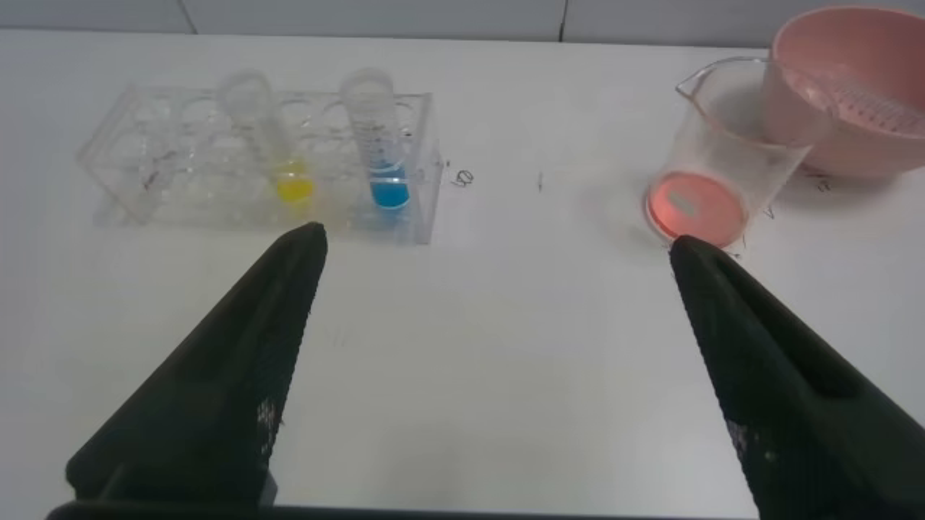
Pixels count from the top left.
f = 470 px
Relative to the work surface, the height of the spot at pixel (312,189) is 1.5 in.
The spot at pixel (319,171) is 1.9 in above the work surface.
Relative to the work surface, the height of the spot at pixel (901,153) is 2.3 in.
